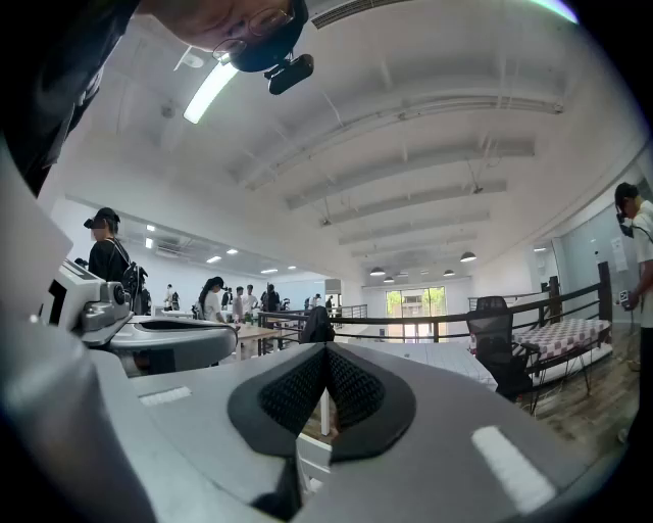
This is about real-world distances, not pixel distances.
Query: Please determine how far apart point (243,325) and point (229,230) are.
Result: 1.72 m
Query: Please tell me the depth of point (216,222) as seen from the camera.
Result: 2.26 m
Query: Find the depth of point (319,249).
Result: 4.91 m
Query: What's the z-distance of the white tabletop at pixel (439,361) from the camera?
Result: 0.88 m
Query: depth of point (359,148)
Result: 2.25 m
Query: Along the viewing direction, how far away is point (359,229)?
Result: 5.26 m
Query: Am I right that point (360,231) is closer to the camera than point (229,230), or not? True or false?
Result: false
